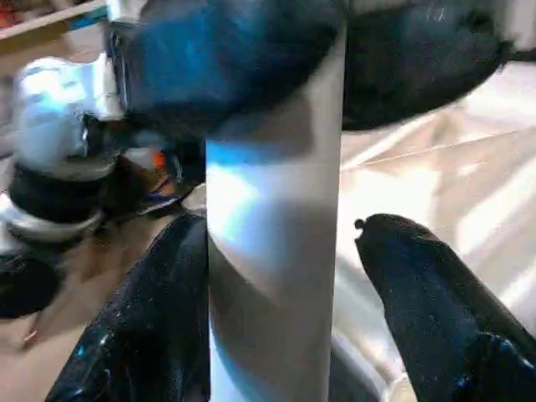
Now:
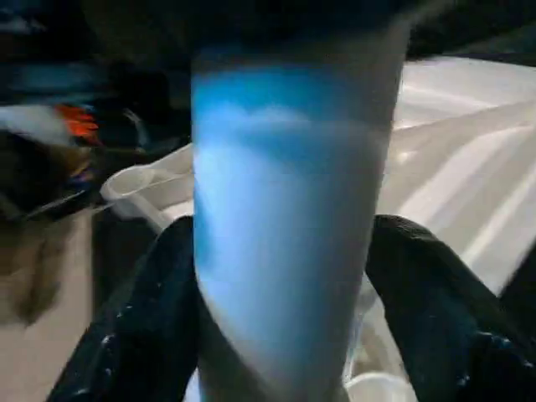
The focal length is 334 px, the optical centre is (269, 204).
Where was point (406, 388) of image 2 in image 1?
hidden
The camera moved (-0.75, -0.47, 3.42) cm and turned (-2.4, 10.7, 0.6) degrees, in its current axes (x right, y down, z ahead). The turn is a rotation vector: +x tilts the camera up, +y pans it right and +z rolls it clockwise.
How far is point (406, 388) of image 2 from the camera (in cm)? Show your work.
In image 1: hidden, so can't triangulate
Depth ≈ 16.7 cm
